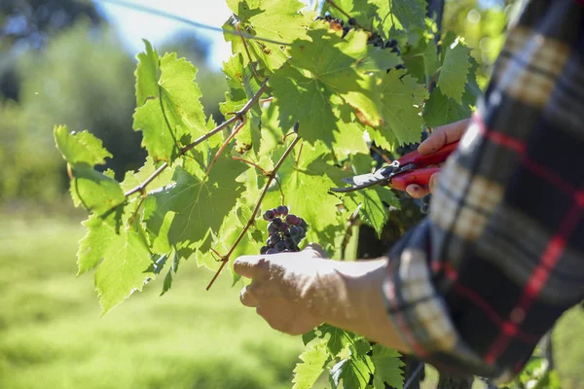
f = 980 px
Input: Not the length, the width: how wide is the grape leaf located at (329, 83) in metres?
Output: 0.12 m
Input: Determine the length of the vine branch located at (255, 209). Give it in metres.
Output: 0.21 m
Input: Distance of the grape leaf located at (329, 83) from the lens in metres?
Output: 1.01 m
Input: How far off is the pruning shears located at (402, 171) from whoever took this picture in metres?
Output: 1.04 m
